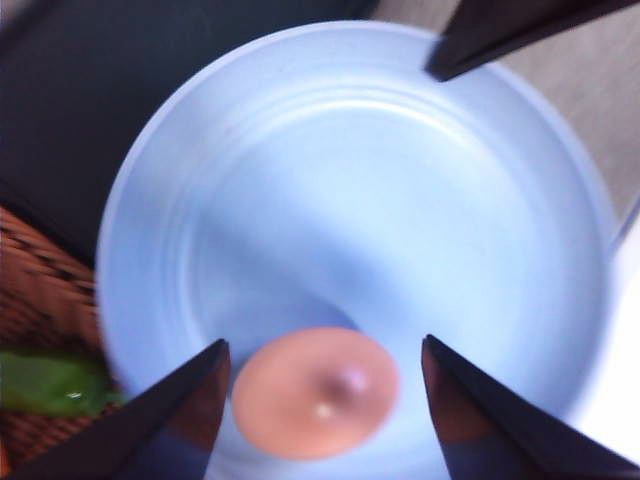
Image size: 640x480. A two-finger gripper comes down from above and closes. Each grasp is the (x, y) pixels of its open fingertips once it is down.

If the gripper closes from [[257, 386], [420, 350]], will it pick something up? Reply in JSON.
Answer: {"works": false, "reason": "finger_hits_object"}

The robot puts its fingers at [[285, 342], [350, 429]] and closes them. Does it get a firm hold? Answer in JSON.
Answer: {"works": false, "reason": "too_narrow"}

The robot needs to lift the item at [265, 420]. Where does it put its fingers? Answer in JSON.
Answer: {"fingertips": [[221, 365], [418, 409]]}

